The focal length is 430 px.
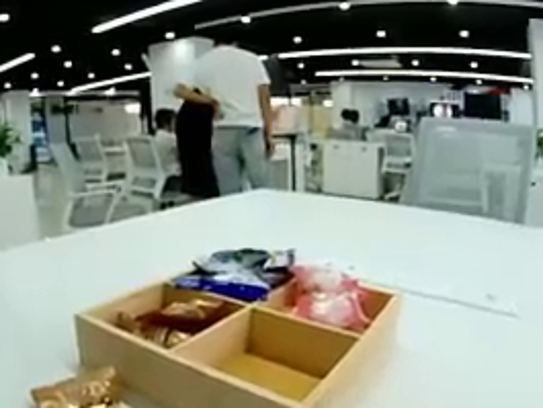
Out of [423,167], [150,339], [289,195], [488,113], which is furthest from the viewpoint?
[488,113]

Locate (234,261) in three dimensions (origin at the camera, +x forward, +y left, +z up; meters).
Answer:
(0.406, 0.035, -0.054)

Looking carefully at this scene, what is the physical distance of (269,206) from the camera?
3.462ft

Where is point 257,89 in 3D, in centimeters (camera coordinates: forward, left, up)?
(292.8, 7.1, 78.9)

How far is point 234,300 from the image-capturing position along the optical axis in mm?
354

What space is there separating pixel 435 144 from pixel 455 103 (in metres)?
5.30

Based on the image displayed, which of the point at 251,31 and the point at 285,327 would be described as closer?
the point at 285,327

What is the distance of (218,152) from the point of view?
2.98m

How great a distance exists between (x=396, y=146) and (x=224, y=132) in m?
3.38

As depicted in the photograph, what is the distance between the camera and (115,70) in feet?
16.54

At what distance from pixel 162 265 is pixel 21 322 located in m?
0.23

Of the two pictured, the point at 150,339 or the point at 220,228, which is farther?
the point at 220,228

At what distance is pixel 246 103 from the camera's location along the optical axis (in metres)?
2.90

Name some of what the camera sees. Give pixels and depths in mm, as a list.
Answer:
- brown packet (177, 310): 345 mm
- pink packet (330, 294): 361 mm

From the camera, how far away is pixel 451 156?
1345 millimetres

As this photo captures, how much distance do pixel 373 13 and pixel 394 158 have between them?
6.432 ft

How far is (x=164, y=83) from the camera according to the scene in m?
5.19

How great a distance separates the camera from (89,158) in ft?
14.36
